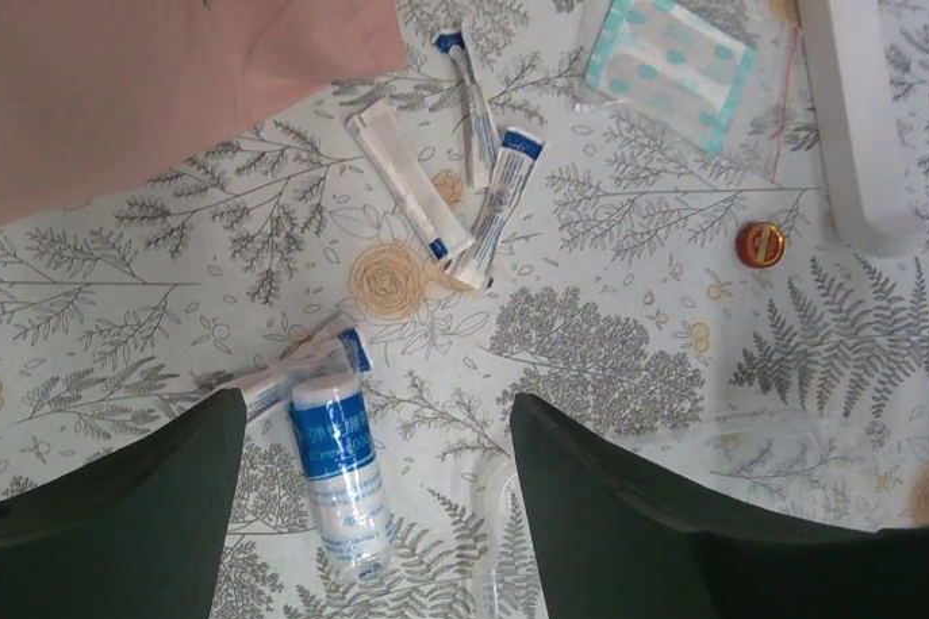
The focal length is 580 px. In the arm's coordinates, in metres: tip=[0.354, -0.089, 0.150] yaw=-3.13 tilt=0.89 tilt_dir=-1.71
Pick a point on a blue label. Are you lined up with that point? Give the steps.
Blue label: pixel (331, 426)
Spot straight below the gripper: (336, 372)
Offset right in the picture ≈ -0.003 m
Offset up in the picture ≈ -0.022 m
Picture right, in the arm's axes = (cos(yaw), sin(yaw)) = (cos(-3.13), sin(-3.13)) = (-1.000, -0.012)
Picture up, in the arm's axes = (-sin(yaw), cos(yaw)) = (0.012, -1.000)
Move = offset right × picture right + offset up × picture up = -0.003 × (-1.000, -0.012) + (-0.022) × (0.012, -1.000) = (0.003, 0.022) m
Target = tip + move = (0.354, -0.089) + (0.003, 0.022) = (0.357, -0.067) m
Distance to move = √(0.003² + 0.022²) = 0.022 m
Lined up (within 0.02 m)? 0.022 ≥ 0.02, so no
